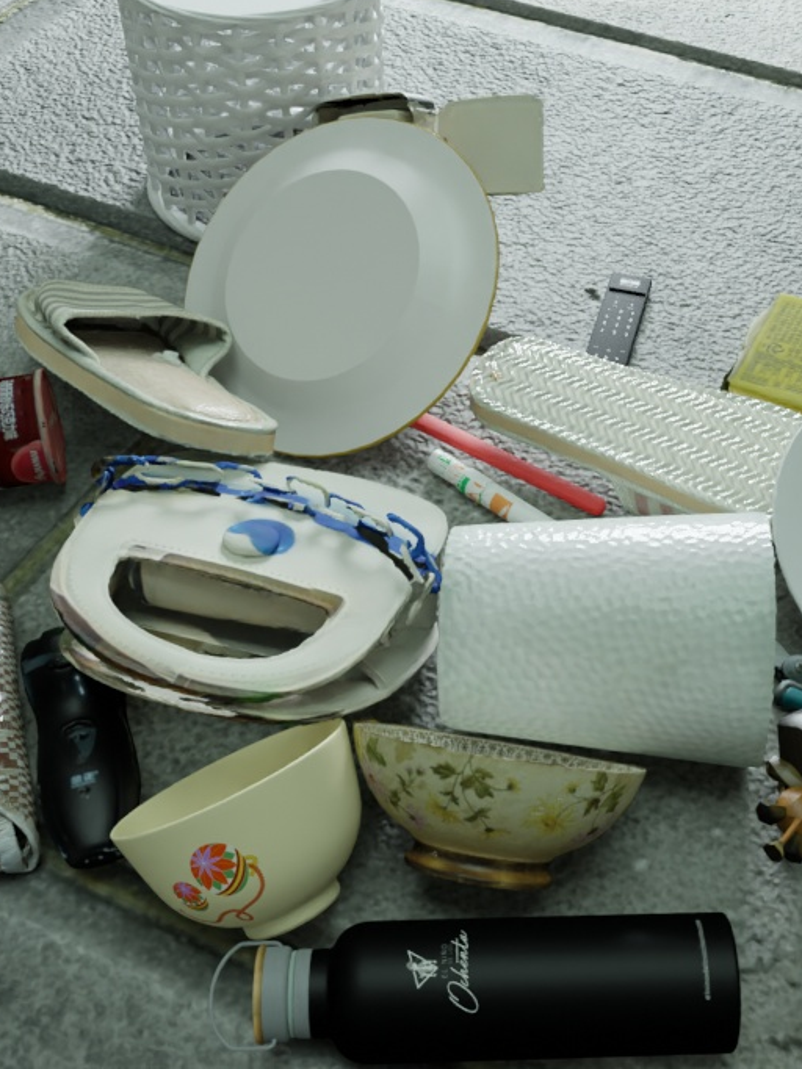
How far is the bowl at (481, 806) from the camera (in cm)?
68.7
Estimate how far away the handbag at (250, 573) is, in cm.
73.8
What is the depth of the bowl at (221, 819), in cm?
67.6
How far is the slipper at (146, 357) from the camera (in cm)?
88.2
